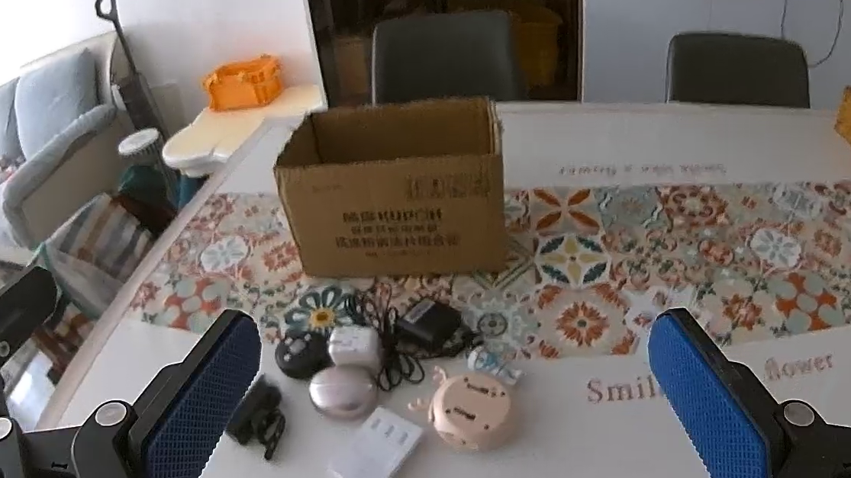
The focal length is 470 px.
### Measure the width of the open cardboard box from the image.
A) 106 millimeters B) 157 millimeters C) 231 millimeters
C)

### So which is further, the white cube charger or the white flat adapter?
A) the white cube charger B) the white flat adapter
A)

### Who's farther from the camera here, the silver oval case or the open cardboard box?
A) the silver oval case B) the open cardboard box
B)

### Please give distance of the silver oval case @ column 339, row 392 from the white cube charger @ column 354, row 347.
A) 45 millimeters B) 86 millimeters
A)

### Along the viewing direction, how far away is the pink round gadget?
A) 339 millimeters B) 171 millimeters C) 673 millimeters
A)

